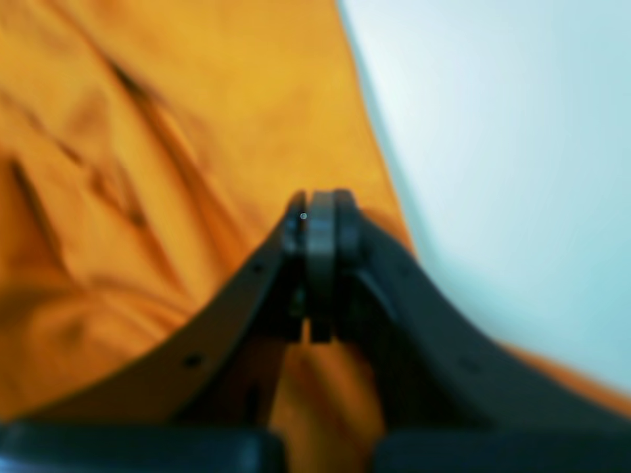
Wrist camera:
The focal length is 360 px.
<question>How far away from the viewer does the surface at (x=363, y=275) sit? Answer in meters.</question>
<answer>0.09 meters.</answer>
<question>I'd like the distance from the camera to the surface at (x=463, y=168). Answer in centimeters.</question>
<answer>12 centimeters.</answer>
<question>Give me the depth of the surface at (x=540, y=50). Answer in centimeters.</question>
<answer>11 centimeters.</answer>
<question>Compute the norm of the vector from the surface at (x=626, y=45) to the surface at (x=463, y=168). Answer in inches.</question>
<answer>2 inches.</answer>
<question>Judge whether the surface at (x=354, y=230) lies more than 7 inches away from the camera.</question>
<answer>No.</answer>
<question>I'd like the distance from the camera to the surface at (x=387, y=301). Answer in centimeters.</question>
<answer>7 centimeters.</answer>
